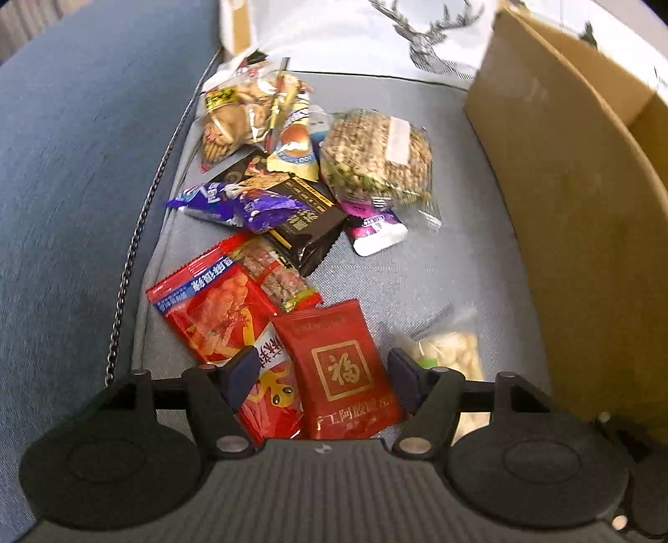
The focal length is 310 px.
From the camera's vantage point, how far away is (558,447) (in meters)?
0.045

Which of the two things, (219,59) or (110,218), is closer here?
(110,218)

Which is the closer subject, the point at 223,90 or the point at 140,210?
the point at 140,210

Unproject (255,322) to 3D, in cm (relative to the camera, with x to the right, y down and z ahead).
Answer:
(-3.9, 2.5, 17.1)

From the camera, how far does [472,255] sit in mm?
203

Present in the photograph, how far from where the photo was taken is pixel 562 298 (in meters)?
0.155

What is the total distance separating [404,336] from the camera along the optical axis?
176mm

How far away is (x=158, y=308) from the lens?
170 mm

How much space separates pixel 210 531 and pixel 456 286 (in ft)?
0.633

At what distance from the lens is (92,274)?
5.06 inches

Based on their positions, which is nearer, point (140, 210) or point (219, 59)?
point (140, 210)

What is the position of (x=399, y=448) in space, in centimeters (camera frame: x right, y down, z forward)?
(1.5, 3.5, 5.6)

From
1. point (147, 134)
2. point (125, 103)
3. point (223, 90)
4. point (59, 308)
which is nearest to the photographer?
point (59, 308)

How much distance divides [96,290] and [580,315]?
27.2cm

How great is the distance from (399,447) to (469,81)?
1.327 ft

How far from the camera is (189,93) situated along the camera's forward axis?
231 mm

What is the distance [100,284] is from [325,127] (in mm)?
195

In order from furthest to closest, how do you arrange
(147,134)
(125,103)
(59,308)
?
(147,134) → (125,103) → (59,308)

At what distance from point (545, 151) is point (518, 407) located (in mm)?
177

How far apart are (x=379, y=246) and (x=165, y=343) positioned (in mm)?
151

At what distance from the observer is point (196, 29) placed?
213 millimetres

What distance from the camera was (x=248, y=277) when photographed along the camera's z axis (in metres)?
0.182

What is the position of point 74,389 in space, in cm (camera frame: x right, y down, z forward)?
(-11.8, 5.2, 10.3)
